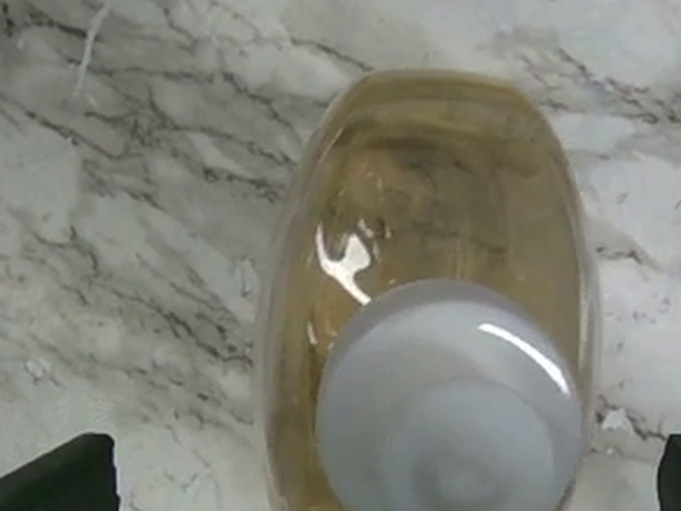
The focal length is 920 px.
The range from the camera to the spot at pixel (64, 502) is 5.0 inches.
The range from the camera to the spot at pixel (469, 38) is 10.8 inches.
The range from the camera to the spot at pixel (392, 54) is 10.8 inches.
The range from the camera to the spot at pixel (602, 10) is 10.7 inches.
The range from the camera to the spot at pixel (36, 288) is 11.1 inches.
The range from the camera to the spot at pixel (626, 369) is 11.0 inches.
